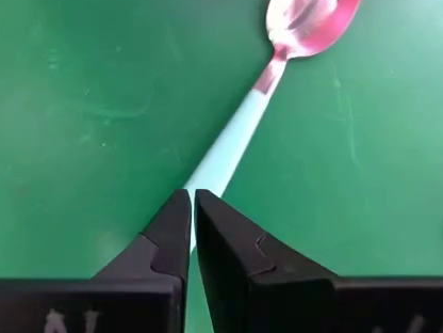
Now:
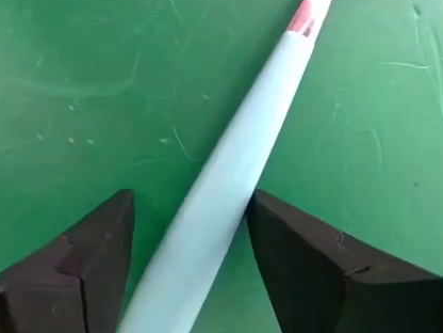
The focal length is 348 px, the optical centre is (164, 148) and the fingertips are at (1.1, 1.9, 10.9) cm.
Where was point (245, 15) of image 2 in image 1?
[226, 73]
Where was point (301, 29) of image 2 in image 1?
[262, 88]
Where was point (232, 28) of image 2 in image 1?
[217, 81]
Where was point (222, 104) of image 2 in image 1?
[205, 129]
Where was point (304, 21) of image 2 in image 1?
[264, 83]
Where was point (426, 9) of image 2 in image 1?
[346, 81]
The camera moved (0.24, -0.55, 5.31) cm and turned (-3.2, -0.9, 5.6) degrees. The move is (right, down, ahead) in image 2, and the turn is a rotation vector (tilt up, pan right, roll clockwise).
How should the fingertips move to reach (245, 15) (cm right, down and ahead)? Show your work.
In image 1: (226, 73)
Lens distortion: small
Without the rotation = (226, 73) rotated by (3.2, 0.9, -5.6) degrees = (224, 46)
Parallax in y = 46 - 15 = 31 px
Pixels from centre = 46 - 148 = -102 px
Depth = (focal length × move down - pixels from centre × move ahead) / parallax = (348 × (-0.55) - (-102) × 5.31) / 31 = (-191.4 - (-541.62)) / 31 = 350.22 / 31 = 11.3 cm
Right of the camera = (x - centre x) × depth / focal length = (245 - 164) × 11.3 / 348 = 2.6 cm
Down from the camera = (y - centre y) × depth / focal length = (15 - 148) × 11.3 / 348 = -4.3 cm
Offset = (right, down, depth) - fingertips = (2.6, -4.3, 11.3) - (1.1, 1.9, 10.9) = (1.5, -6.2, 0.4) cm
Between the fingers? no
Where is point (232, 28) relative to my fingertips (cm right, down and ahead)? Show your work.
In image 1: (217, 81)
Lens distortion: small
Without the rotation = (217, 81) rotated by (3.2, 0.9, -5.6) degrees = (215, 55)
Parallax in y = 55 - 28 = 27 px
Pixels from centre = 55 - 148 = -93 px
Depth = (focal length × move down - pixels from centre × move ahead) / parallax = (348 × (-0.55) - (-93) × 5.31) / 27 = (-191.4 - (-493.83)) / 27 = 302.43 / 27 = 11.2 cm
Right of the camera = (x - centre x) × depth / focal length = (232 - 164) × 11.2 / 348 = 2.2 cm
Down from the camera = (y - centre y) × depth / focal length = (28 - 148) × 11.2 / 348 = -3.9 cm
Offset = (right, down, depth) - fingertips = (2.2, -3.9, 11.2) - (1.1, 1.9, 10.9) = (1.1, -5.8, 0.3) cm
Between the fingers? no
